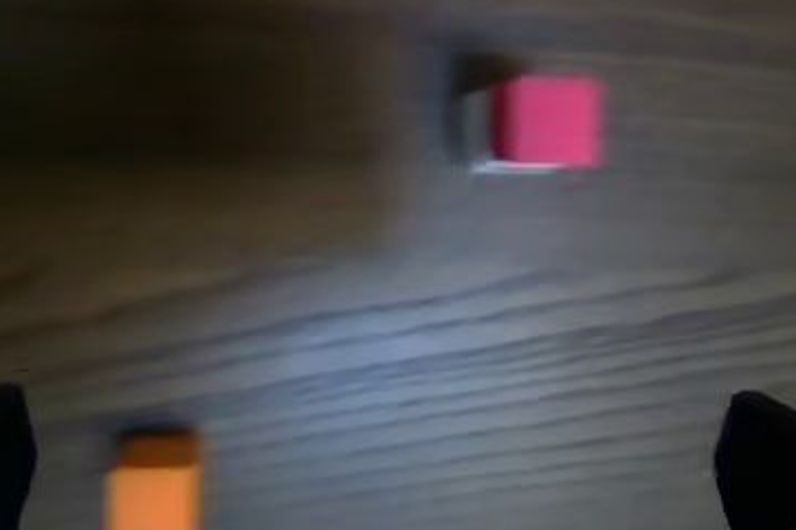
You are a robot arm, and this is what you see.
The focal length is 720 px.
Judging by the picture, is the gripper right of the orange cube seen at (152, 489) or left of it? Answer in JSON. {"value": "right"}
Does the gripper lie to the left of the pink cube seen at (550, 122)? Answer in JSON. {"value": true}
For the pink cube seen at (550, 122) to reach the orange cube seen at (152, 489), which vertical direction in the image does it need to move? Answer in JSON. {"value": "down"}
